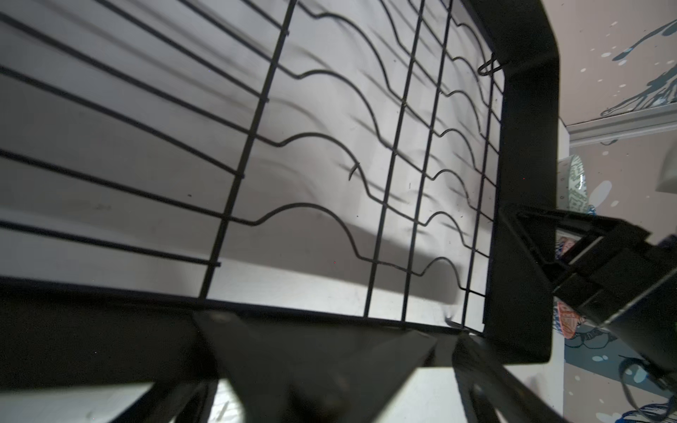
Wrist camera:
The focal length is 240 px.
Input: Estimate how far the dish rack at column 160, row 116 sits to the left or right of the gripper tips. (in millimetres) Use a full sentence.
Output: I need to move sideways to line up with the dish rack, and the move is 76 millimeters to the left.
Input: Tool tip moves 80 millimeters along its heading. Still short of the dish rack afterwards? Write 1 for yes and 0 for no.
Output: 0
Input: What is the up/down distance the TCP must travel in the tool frame to align with the dish rack, in millimetres? Use a full sentence.
Output: In the gripper's frame, the dish rack's up/down displacement from the approach line is 74 millimeters up.
